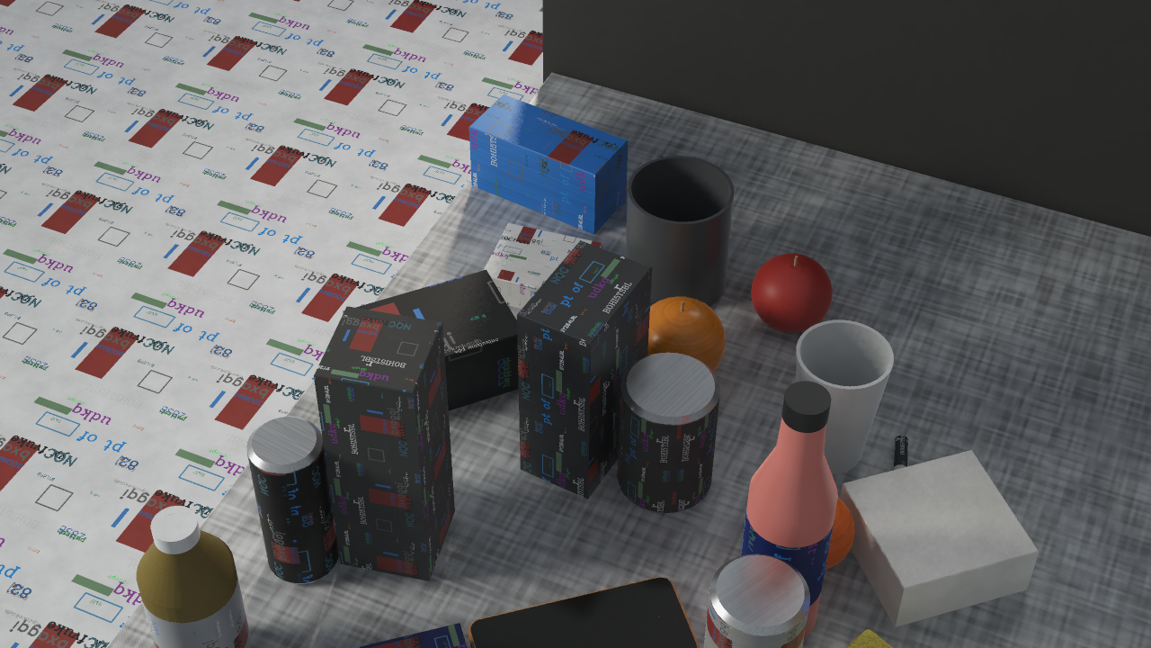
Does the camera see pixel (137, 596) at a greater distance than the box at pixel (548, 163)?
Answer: Yes.
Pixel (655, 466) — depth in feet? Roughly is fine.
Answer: 4
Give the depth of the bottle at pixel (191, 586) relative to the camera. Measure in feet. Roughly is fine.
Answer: 4
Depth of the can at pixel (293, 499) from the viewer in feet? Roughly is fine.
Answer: 4
